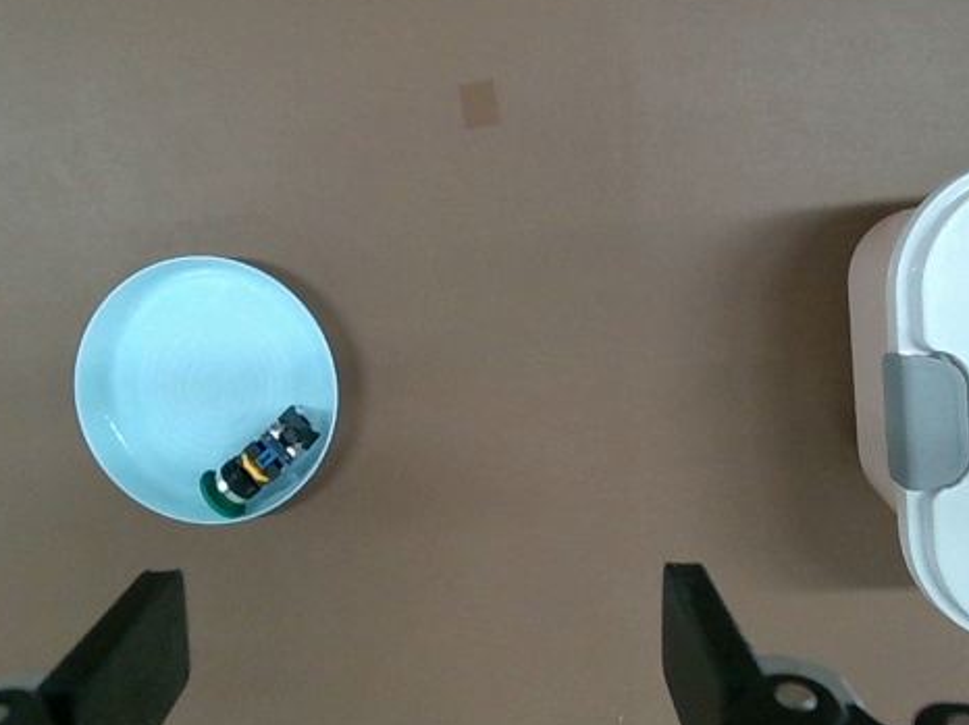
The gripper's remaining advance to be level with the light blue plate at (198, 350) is 392 millimetres.
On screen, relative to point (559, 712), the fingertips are higher.
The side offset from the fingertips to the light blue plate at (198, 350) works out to 186 millimetres to the left.
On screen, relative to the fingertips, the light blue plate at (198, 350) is higher.
